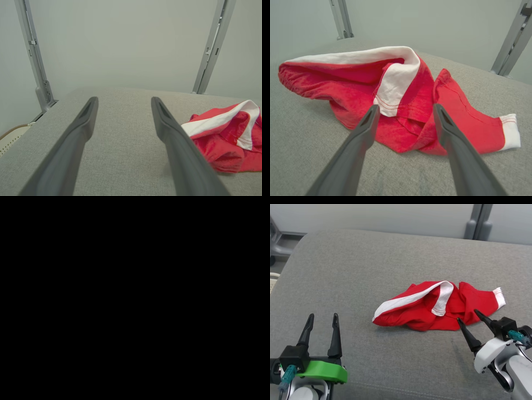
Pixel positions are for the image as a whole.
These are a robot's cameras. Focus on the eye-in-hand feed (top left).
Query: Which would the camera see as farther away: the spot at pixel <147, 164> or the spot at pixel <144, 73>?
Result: spot at pixel <144, 73>
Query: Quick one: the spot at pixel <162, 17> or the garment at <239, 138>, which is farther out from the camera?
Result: spot at pixel <162, 17>
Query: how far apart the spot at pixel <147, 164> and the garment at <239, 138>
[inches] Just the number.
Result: 7.0
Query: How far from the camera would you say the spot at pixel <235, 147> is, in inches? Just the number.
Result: 9.5
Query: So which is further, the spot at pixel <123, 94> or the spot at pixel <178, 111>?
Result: spot at pixel <123, 94>
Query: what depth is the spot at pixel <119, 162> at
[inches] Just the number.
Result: 10.1
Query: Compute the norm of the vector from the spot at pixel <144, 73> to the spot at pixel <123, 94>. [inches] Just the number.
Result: 14.0
